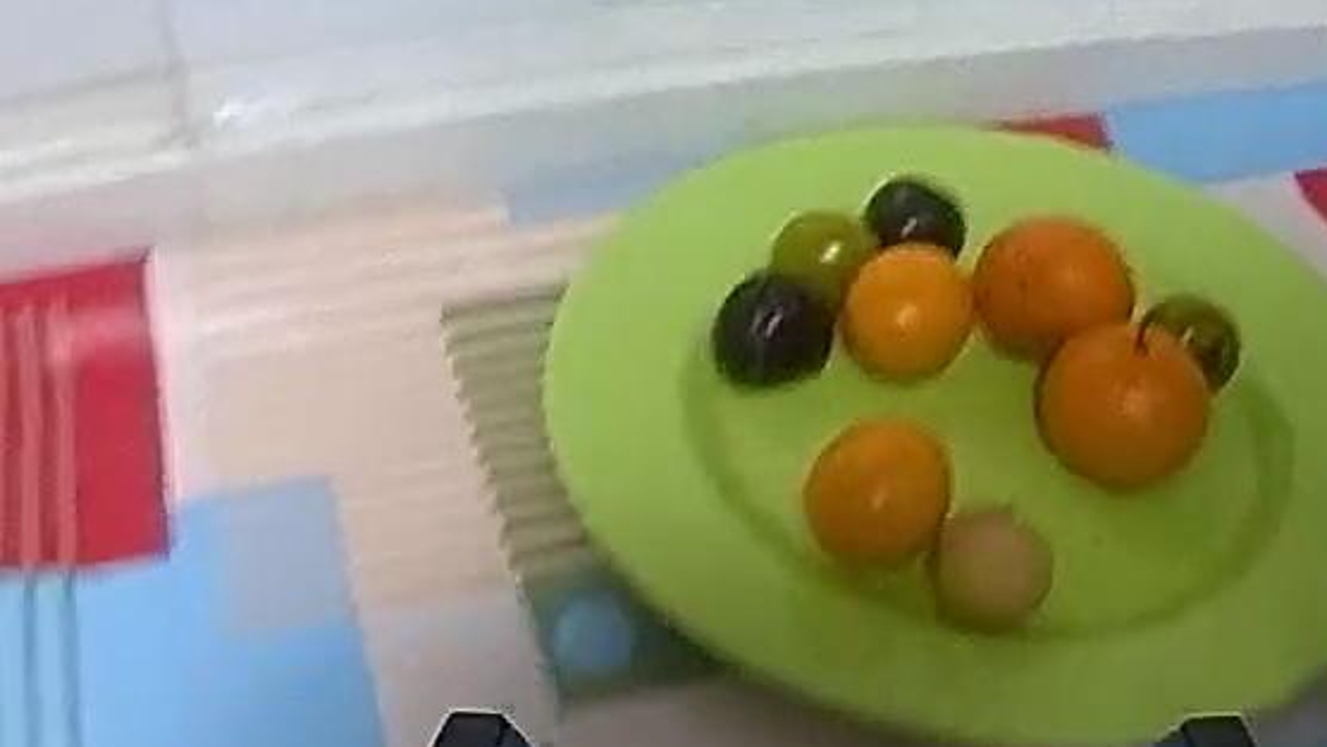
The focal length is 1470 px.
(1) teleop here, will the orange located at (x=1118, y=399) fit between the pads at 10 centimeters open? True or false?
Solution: true
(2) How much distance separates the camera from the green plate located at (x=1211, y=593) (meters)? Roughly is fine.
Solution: 0.33 meters
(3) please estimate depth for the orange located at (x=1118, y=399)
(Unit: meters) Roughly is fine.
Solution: 0.34 meters
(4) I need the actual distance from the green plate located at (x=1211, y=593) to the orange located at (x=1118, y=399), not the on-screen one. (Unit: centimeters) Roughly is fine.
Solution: 5 centimeters
